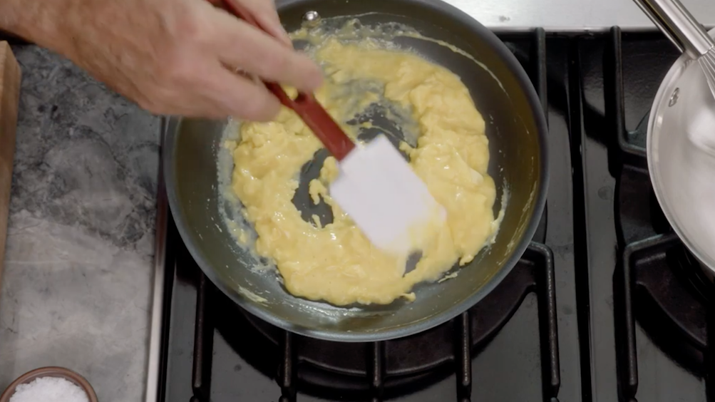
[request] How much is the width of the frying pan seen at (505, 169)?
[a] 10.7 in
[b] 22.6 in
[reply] a
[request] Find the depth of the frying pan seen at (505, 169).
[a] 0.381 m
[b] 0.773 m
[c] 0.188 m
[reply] b
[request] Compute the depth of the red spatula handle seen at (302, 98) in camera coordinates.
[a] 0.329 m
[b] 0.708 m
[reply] b
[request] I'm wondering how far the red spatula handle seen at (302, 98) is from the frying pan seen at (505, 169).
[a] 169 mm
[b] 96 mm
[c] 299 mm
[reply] a
